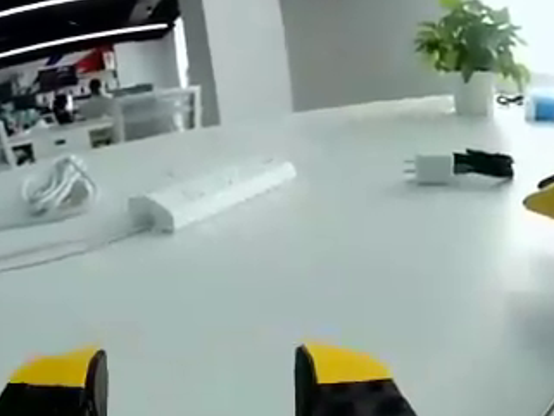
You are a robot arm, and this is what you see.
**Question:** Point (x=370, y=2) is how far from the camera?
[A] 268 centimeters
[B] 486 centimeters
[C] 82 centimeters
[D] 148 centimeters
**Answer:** [A] 268 centimeters

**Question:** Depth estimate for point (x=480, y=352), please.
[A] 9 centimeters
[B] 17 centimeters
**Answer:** [B] 17 centimeters

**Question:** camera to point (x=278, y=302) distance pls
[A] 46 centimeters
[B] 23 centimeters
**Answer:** [B] 23 centimeters

